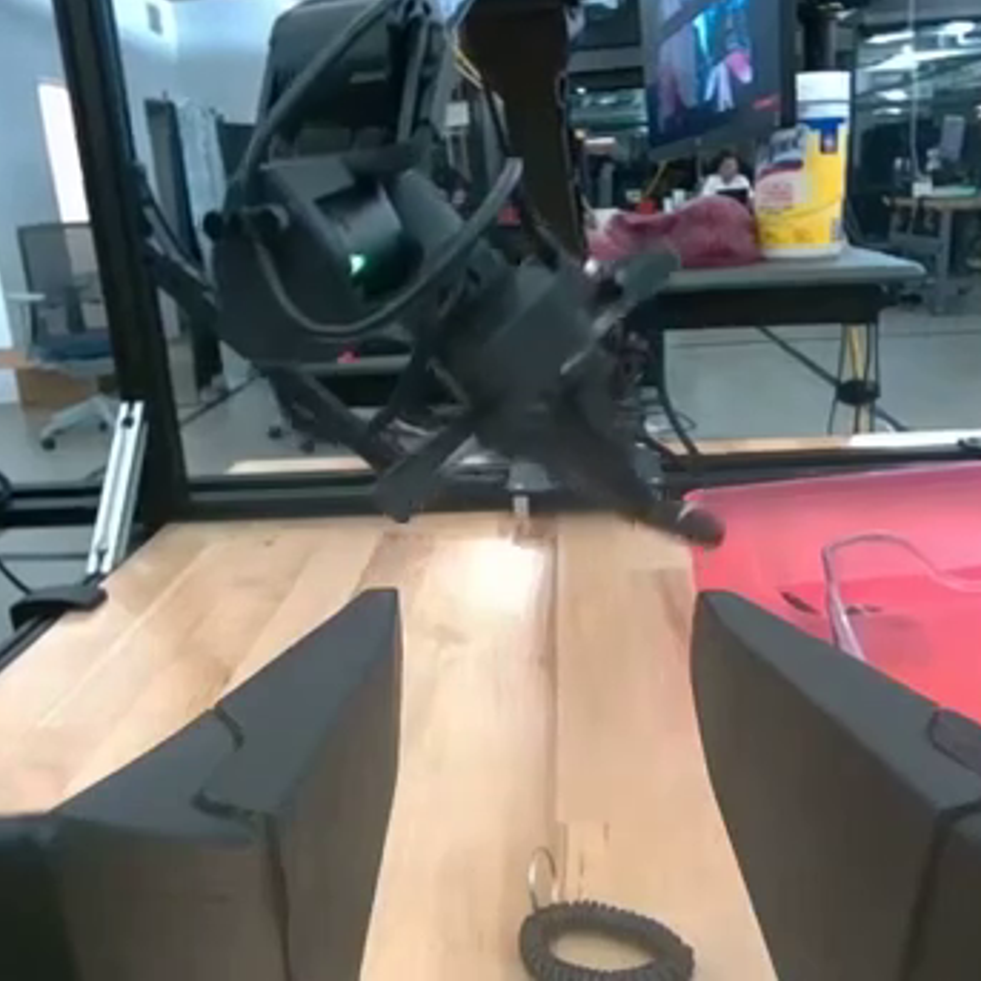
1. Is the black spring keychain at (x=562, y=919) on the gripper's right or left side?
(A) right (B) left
(A)
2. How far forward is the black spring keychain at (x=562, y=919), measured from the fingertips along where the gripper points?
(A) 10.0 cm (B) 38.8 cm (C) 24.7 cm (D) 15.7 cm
(D)
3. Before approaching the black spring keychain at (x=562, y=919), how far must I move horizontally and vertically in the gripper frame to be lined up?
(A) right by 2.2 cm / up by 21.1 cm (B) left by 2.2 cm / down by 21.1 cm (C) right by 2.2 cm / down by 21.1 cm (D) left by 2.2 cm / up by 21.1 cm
(C)
